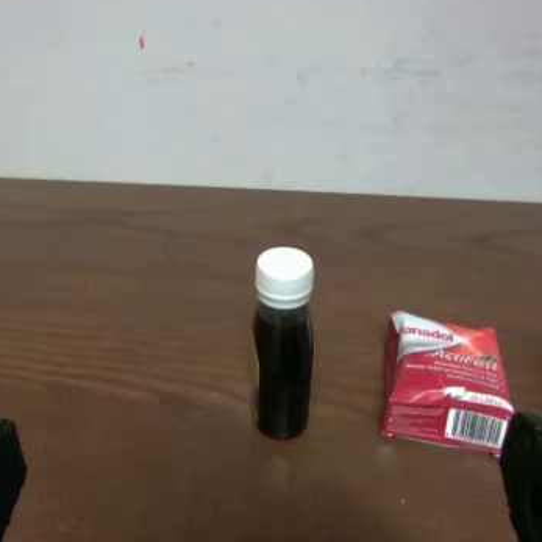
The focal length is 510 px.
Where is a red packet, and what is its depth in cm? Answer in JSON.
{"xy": [445, 381], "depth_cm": 29.0}
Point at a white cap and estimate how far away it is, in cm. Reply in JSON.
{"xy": [285, 275], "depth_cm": 25.0}
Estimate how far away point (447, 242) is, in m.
0.508
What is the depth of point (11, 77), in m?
0.592
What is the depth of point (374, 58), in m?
0.528
